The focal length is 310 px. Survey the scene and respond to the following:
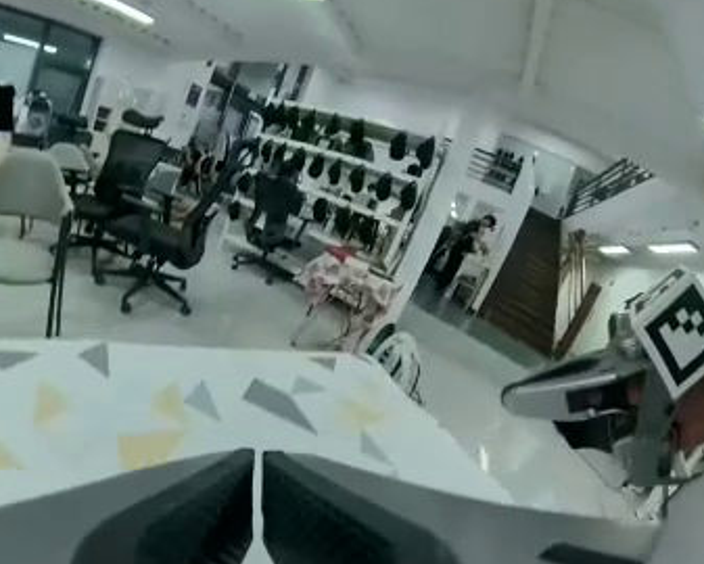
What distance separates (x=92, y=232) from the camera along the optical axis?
70.74 inches

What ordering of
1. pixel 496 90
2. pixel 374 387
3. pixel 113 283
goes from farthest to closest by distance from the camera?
pixel 496 90
pixel 113 283
pixel 374 387

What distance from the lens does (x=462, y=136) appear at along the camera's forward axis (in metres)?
3.175

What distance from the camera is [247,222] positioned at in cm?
297.5

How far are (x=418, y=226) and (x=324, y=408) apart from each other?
3.110 metres

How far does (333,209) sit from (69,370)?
2.976 meters

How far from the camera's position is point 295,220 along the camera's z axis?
3188 millimetres

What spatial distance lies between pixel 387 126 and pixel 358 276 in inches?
73.35

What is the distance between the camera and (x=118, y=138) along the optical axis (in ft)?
6.029

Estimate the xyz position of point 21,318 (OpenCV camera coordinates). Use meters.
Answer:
(-1.486, 0.154, 0.926)

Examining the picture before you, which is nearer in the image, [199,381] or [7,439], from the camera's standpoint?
[7,439]

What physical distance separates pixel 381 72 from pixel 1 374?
13.753 ft

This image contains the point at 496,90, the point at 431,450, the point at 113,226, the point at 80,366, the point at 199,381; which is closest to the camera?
the point at 80,366

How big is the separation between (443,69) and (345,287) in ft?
9.455

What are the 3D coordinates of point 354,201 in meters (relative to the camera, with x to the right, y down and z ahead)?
(0.035, -0.774, 3.071)

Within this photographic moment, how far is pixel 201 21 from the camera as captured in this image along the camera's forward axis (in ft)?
10.285

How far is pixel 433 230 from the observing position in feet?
11.135

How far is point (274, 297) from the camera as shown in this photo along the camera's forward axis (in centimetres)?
274.9

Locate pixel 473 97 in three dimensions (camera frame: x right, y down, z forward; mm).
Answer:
(1315, -1860, 3085)

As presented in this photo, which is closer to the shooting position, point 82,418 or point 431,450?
point 82,418

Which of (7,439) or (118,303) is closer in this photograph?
(7,439)

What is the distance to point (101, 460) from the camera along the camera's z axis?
200mm

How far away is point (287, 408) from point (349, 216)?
9.028 ft
